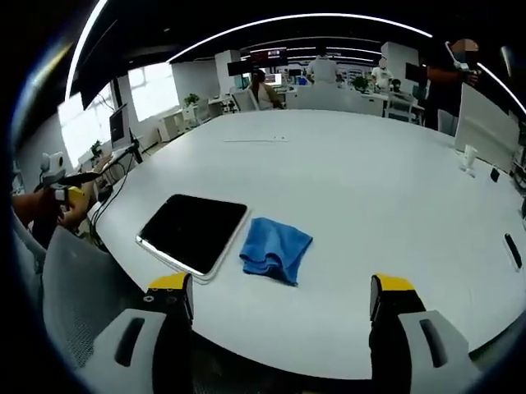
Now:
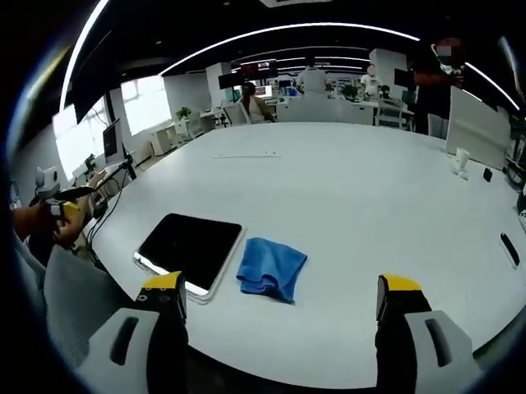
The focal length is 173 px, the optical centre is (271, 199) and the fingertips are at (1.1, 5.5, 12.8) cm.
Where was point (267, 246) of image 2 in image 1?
[272, 226]
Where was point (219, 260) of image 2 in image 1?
[223, 240]
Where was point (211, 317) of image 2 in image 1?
[213, 298]
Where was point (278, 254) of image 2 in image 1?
[283, 234]
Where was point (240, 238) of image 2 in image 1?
[245, 218]
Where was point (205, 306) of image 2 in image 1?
[207, 286]
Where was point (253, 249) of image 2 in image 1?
[258, 229]
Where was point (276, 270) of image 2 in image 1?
[281, 249]
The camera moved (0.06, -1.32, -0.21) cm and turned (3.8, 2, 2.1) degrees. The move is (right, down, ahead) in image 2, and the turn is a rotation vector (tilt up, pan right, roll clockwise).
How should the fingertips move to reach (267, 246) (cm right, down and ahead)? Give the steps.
Match in image 1: (272, 226)
Lens distortion: small
Corrected for the turn = (272, 226) rotated by (-3.8, -2, -2.1) degrees = (267, 238)
Disparity in y = 238 - 246 = -8 px, too small to triangulate
Estimated depth ≈ 26.0 cm
Right of the camera ≈ -0.6 cm
Down from the camera ≈ 7.3 cm
From the fingertips = (right, down, depth) - fingertips = (-0.6, 7.3, 26.0) - (1.1, 5.5, 12.8) = (-1.7, 1.8, 13.2) cm
Would the fingertips close on that exact spot? no
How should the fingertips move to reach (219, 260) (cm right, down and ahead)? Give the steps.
Match in image 1: (223, 240)
Lens distortion: small
Corrected for the turn = (223, 240) rotated by (-3.8, -2, -2.1) degrees = (217, 255)
Disparity in y = 255 - 260 = -5 px, too small to triangulate
Estimated depth ≈ 26.1 cm
Right of the camera ≈ -8.4 cm
Down from the camera ≈ 10.1 cm
From the fingertips = (right, down, depth) - fingertips = (-8.4, 10.1, 26.1) - (1.1, 5.5, 12.8) = (-9.5, 4.6, 13.3) cm
Would the fingertips close on that exact spot? no
